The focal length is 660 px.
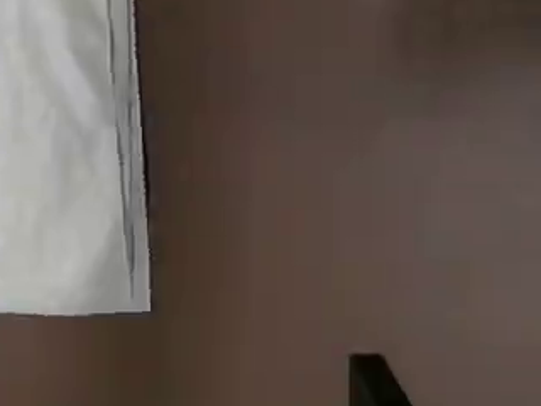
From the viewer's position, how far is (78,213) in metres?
0.629

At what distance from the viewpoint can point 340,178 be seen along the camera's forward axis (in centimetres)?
63.2

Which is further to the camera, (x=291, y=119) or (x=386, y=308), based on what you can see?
(x=386, y=308)

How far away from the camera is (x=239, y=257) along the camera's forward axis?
652mm

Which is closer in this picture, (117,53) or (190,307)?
(117,53)

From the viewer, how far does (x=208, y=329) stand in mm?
675

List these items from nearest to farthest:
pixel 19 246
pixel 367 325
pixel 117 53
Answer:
pixel 117 53 → pixel 19 246 → pixel 367 325

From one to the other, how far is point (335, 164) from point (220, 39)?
159 mm

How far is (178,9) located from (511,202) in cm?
36.1

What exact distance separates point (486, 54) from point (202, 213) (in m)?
0.300

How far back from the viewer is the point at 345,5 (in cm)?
58.2

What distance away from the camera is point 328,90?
60.5 cm

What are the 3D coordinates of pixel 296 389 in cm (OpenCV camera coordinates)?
(2.4, 18.9, 70.0)

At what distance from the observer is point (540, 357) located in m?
0.699

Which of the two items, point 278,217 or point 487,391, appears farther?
point 487,391

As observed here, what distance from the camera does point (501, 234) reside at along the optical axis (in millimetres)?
657

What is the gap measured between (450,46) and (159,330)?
39.2cm

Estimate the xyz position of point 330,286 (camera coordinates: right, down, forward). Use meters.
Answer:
(0.057, 0.080, 0.666)

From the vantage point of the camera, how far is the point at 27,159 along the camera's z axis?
0.611 m

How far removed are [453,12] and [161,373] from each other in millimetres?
452

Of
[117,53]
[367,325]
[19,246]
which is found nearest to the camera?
[117,53]

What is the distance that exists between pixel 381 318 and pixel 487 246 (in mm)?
124

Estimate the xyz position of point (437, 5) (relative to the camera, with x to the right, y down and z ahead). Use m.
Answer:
(0.148, -0.176, 0.586)
